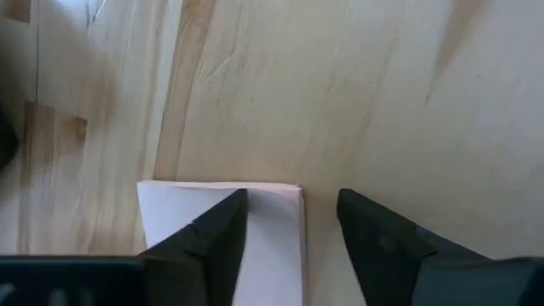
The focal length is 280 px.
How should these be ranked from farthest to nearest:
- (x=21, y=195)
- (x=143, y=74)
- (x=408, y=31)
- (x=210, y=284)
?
(x=21, y=195), (x=143, y=74), (x=408, y=31), (x=210, y=284)

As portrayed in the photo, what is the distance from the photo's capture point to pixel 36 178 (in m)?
0.15

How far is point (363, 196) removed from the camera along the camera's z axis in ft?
0.32

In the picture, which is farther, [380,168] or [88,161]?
[88,161]

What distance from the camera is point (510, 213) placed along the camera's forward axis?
0.306 ft

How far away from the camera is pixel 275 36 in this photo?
103 mm

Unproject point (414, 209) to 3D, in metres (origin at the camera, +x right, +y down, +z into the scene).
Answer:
(0.052, 0.020, 0.101)

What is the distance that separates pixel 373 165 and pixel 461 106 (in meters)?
0.04

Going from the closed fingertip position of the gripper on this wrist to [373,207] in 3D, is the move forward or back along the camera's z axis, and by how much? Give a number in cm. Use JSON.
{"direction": "back", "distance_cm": 2.3}

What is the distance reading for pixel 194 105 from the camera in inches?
4.61

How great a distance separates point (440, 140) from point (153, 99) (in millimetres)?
117

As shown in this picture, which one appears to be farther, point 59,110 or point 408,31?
point 59,110

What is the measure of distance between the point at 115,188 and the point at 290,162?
93mm

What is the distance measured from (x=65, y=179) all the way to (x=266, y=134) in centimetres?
11.5

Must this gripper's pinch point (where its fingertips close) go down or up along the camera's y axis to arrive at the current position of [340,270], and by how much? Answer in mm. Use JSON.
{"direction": "down", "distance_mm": 29}

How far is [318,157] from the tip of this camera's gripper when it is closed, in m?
0.02

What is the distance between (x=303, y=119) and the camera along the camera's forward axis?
106mm

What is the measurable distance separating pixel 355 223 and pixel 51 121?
15.5cm

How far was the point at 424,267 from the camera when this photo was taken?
0.06 m

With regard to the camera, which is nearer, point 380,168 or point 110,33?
point 380,168

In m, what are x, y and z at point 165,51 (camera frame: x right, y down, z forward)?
(-0.046, -0.044, 0.116)

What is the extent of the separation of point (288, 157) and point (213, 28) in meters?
0.06

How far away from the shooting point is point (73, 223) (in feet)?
0.49

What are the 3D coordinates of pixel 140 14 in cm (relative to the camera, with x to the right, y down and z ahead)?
(-5.7, -6.0, 11.7)

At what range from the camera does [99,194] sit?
0.466ft

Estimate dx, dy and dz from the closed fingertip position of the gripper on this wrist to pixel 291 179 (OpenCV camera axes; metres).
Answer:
(-0.003, -0.009, 0.002)

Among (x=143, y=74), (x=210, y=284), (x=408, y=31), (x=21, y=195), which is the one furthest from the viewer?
(x=21, y=195)
